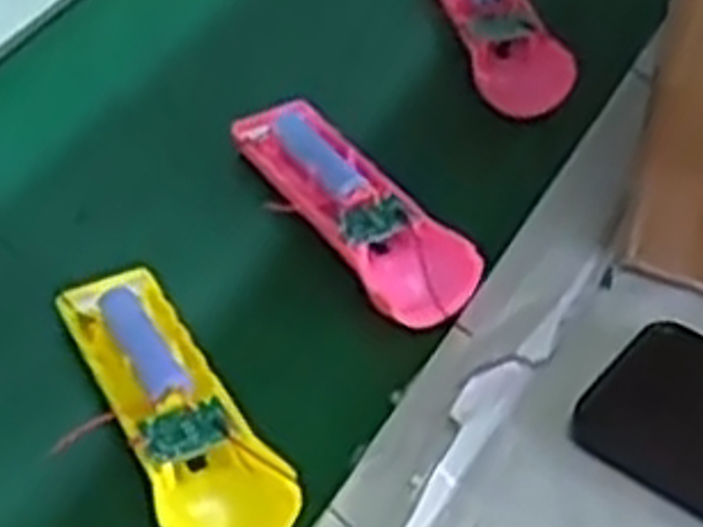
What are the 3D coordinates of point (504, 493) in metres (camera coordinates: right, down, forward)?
(0.059, 0.089, 0.564)

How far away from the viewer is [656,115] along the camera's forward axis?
0.610 m

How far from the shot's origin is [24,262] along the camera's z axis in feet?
2.146

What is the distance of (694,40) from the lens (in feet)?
1.889

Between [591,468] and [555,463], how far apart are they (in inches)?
0.57

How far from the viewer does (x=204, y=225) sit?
70.2 cm

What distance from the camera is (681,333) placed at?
618 mm

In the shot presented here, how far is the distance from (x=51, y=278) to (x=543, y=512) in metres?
0.244

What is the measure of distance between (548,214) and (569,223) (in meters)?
0.010

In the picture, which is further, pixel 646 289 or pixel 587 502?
pixel 646 289

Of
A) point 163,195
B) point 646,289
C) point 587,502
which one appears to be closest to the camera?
point 587,502

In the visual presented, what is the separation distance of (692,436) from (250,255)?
0.229 metres

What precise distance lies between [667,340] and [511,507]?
10.9 cm

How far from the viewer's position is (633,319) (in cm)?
63.0

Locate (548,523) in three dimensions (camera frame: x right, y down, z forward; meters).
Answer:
(0.075, 0.099, 0.554)

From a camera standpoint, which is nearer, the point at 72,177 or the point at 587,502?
the point at 587,502

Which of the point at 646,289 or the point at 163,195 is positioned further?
the point at 163,195

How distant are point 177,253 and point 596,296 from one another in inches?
7.88

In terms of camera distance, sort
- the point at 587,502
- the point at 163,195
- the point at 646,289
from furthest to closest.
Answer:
1. the point at 163,195
2. the point at 646,289
3. the point at 587,502

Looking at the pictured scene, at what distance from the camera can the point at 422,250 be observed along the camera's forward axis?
0.637m

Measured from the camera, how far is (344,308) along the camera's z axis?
689 millimetres

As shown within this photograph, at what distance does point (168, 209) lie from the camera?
0.700 meters

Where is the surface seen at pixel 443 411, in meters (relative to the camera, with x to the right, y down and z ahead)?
(0.037, 0.060, 0.595)
